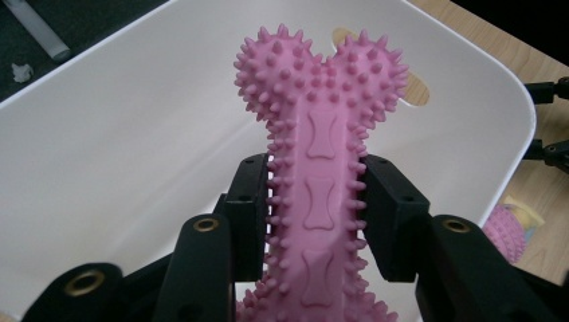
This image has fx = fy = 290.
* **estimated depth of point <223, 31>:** 20 cm.
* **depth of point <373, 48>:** 9 cm.
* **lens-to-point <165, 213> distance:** 25 cm.
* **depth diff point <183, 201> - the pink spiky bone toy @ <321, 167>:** 17 cm.
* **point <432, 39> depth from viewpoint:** 17 cm.
